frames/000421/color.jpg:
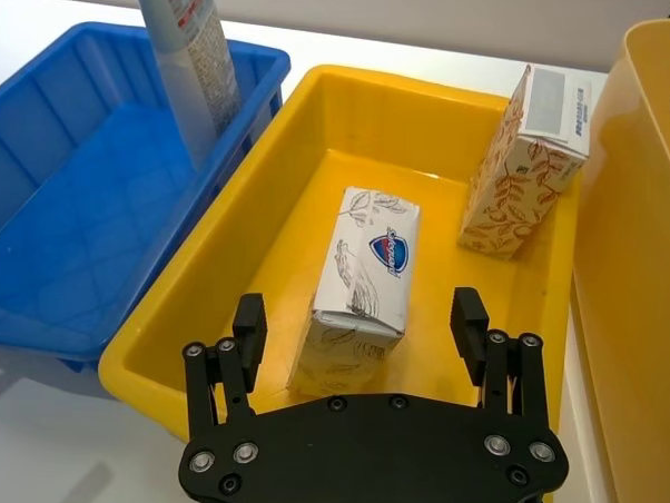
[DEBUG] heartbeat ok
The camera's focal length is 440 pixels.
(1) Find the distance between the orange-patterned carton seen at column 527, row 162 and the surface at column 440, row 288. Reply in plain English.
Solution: The distance of the orange-patterned carton seen at column 527, row 162 from the surface at column 440, row 288 is about 9.1 centimeters.
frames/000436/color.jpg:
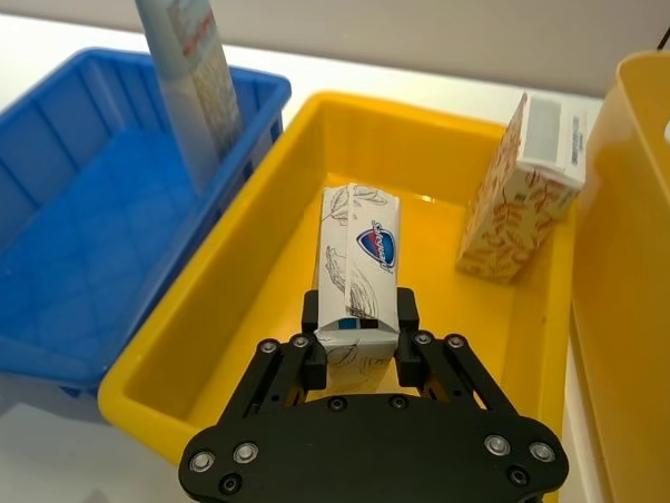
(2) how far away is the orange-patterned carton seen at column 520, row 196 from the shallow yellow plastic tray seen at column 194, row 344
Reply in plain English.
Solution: The segment joining the shallow yellow plastic tray seen at column 194, row 344 and the orange-patterned carton seen at column 520, row 196 has a length of 17.7 centimeters.
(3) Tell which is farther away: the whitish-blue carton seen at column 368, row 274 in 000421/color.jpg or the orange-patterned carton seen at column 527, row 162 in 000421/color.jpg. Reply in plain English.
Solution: Of the whitish-blue carton seen at column 368, row 274 in 000421/color.jpg and the orange-patterned carton seen at column 527, row 162 in 000421/color.jpg, the more remote from the camera is the orange-patterned carton.
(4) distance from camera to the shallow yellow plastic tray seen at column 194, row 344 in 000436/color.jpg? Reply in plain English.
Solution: The shallow yellow plastic tray seen at column 194, row 344 in 000436/color.jpg appears at a camera distance of 21.4 centimeters.
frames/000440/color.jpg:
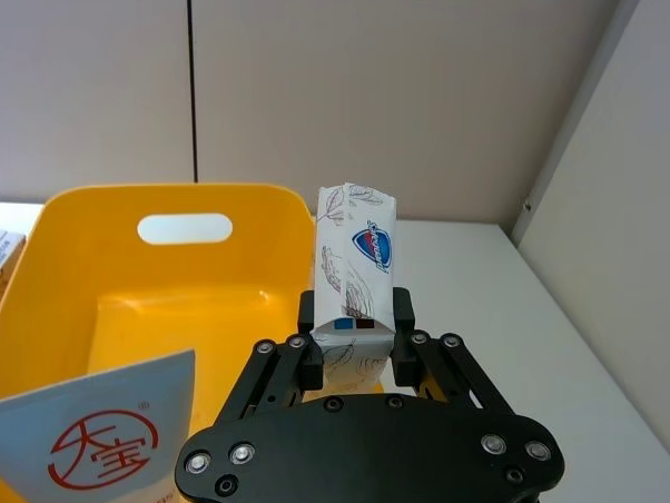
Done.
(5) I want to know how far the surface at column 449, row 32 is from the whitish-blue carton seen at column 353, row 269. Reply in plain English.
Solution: distance from the surface at column 449, row 32 to the whitish-blue carton seen at column 353, row 269 is roughly 35.9 centimeters
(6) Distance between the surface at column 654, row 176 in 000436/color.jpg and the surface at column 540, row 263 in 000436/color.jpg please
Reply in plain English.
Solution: Straight-line distance, the surface at column 654, row 176 in 000436/color.jpg to the surface at column 540, row 263 in 000436/color.jpg: 6.6 centimeters.
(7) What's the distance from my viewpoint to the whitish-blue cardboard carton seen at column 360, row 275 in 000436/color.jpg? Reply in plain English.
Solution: The depth of the whitish-blue cardboard carton seen at column 360, row 275 in 000436/color.jpg is 15.1 centimeters.
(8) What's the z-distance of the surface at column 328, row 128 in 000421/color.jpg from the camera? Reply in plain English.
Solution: In camera coordinates, the surface at column 328, row 128 in 000421/color.jpg has a depth of 31.2 centimeters.
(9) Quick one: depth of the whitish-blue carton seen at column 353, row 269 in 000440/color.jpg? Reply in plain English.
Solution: Measured from the camera, the whitish-blue carton seen at column 353, row 269 in 000440/color.jpg is 15.1 centimeters away.
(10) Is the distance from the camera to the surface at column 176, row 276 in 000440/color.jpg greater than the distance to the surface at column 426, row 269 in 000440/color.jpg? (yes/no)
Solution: No.
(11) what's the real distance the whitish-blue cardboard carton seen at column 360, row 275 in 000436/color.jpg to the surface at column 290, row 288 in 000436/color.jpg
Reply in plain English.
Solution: The whitish-blue cardboard carton seen at column 360, row 275 in 000436/color.jpg and the surface at column 290, row 288 in 000436/color.jpg are 13.1 centimeters apart.
